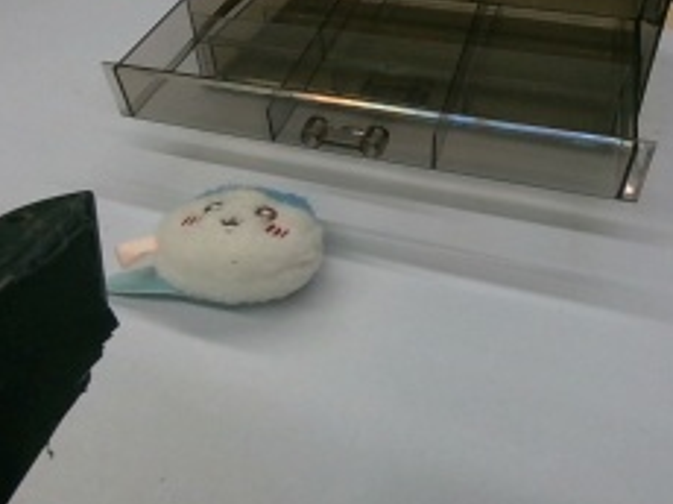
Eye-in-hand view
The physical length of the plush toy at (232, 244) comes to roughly 3.1 inches.
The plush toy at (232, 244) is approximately 1.8 inches in width.
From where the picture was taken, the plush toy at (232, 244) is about 9.0 inches away.
